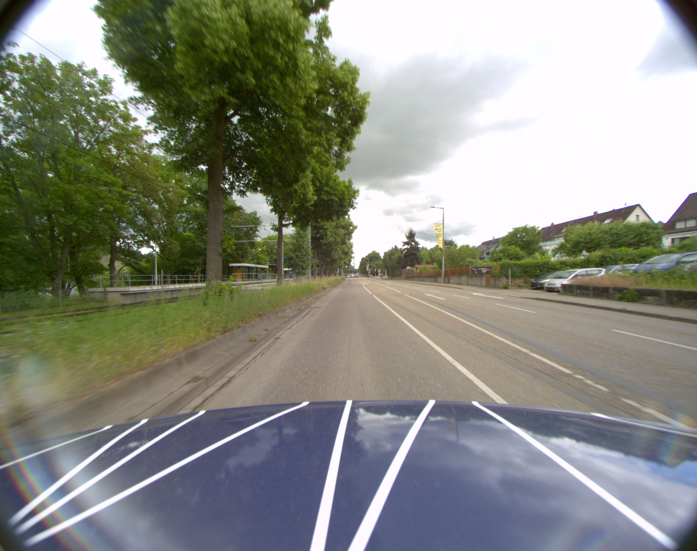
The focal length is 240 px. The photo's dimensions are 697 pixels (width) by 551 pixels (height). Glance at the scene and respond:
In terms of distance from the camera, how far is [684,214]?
112ft

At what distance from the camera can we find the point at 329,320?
923 cm

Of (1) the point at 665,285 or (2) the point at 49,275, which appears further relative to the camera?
(2) the point at 49,275

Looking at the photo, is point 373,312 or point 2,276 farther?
point 2,276

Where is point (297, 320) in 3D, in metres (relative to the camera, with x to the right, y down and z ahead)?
(-2.01, 1.60, 9.33)

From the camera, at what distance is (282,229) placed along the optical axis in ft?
52.7

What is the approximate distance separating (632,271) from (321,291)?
746 inches

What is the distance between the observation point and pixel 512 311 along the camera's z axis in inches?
407

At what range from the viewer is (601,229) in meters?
24.6

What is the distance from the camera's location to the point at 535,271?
22.0 m

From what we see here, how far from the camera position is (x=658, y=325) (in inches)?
296

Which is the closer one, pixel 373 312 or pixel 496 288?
pixel 373 312

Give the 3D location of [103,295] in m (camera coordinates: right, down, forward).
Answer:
(-16.61, 1.17, 16.48)

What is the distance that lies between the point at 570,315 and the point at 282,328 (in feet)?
34.8

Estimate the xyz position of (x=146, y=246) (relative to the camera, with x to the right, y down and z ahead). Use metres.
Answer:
(-18.14, -2.83, 21.78)

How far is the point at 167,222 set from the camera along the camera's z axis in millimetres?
23060

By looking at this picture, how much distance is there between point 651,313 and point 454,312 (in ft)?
21.5

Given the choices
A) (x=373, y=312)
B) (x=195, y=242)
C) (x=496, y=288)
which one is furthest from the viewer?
(x=195, y=242)

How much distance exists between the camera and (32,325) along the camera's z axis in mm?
8948

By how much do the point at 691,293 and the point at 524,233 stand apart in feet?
174

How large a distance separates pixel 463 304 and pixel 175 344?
12.9 metres

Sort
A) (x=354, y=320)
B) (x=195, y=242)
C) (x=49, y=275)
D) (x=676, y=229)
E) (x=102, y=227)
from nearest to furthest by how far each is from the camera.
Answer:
(x=354, y=320) → (x=49, y=275) → (x=102, y=227) → (x=195, y=242) → (x=676, y=229)

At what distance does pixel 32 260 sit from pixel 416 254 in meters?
61.3
